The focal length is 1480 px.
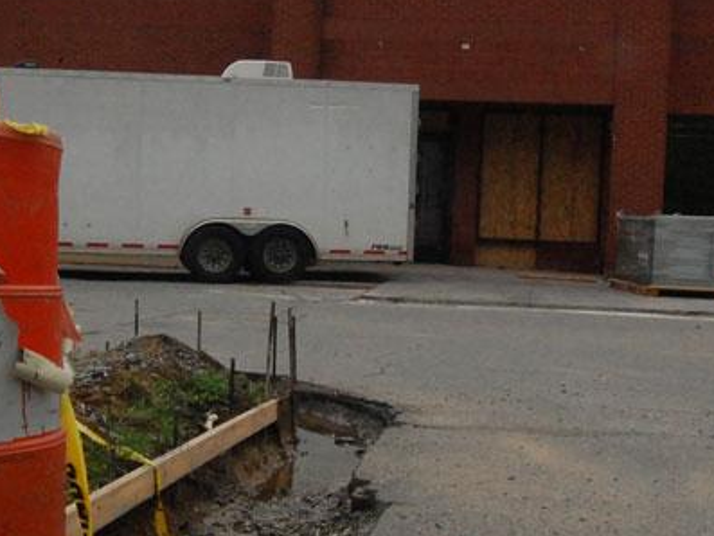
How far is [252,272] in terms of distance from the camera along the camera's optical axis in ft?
79.2

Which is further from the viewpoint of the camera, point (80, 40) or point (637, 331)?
point (80, 40)

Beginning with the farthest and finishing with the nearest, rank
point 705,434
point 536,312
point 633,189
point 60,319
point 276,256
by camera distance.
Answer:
point 633,189 > point 276,256 > point 536,312 > point 705,434 > point 60,319

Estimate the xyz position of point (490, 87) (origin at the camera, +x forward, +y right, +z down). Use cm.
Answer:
(2873, 255, -348)

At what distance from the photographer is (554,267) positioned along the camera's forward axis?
3023 centimetres

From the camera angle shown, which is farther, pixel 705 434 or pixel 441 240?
pixel 441 240

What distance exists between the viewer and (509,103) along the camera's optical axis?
2903 cm

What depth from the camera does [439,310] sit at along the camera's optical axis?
62.8ft

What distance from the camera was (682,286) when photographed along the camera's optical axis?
928 inches

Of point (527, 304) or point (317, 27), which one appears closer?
point (527, 304)

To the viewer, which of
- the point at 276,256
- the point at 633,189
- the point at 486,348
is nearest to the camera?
the point at 486,348

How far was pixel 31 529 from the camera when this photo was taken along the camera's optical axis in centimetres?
280

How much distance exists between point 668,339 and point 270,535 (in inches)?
378

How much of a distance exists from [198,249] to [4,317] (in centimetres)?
2114

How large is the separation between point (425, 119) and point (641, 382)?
1831 cm

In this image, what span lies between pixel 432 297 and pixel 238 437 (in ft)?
41.8

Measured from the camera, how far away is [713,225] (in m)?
23.7

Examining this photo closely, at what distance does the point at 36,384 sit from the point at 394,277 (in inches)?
909

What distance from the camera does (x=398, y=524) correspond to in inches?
290

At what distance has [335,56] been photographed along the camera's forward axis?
29.1 m

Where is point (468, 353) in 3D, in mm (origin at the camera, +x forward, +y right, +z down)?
(14138, 1051, 808)

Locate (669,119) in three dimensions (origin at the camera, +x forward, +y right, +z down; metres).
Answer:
(29.39, 6.11, -2.91)

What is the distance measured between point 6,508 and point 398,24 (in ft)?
87.5
